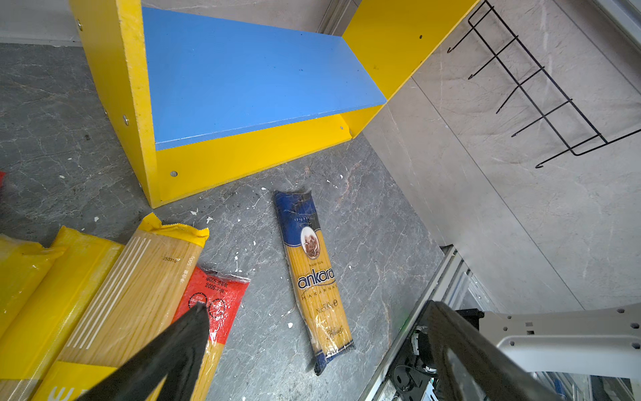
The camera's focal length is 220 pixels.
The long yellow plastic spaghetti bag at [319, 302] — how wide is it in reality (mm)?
I'd say 74 millimetres.
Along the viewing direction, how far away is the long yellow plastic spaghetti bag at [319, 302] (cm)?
I'd estimate 36.1 centimetres.
